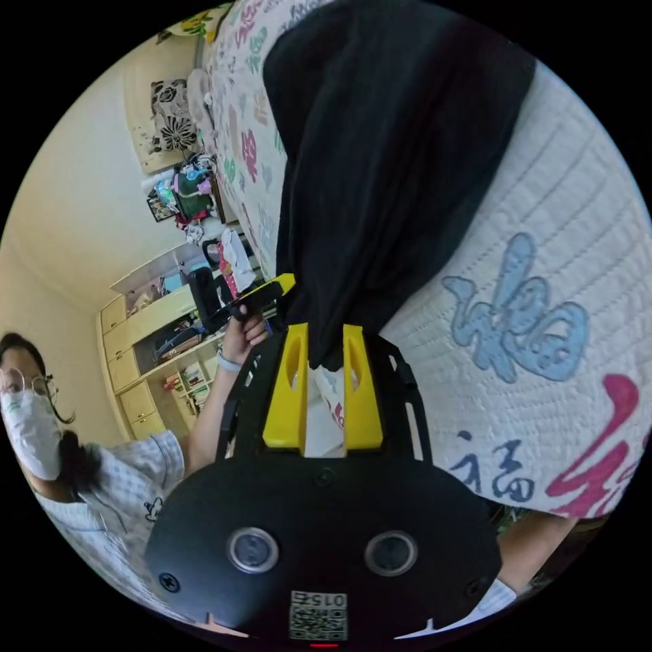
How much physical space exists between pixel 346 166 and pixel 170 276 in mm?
2266

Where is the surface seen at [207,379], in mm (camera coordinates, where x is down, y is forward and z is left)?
(494, 1697, 1230)

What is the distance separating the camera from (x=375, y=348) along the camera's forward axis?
9.8 centimetres

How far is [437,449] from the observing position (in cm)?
12.5

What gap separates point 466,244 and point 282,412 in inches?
3.86

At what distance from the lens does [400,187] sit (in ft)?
0.218

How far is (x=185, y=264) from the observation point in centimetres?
161.0

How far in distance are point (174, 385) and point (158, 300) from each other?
0.867 m

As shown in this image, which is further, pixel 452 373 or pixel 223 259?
pixel 223 259

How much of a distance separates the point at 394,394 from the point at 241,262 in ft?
3.069

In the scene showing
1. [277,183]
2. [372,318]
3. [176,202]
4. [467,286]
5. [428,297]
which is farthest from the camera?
[176,202]

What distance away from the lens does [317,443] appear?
71.93 inches

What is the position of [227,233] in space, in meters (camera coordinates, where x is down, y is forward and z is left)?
(-0.520, 0.872, 0.541)

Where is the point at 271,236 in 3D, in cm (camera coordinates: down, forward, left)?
(-16.1, 29.5, 9.6)

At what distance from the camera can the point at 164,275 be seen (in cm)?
152.1

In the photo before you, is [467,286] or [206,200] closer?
[467,286]

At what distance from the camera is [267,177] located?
195mm

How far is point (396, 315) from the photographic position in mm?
120

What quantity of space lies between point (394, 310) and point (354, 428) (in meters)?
0.074

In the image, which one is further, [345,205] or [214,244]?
[214,244]

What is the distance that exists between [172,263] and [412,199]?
2.226m

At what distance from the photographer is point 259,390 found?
0.248 feet

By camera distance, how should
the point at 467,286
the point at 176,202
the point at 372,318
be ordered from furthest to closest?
the point at 176,202, the point at 372,318, the point at 467,286
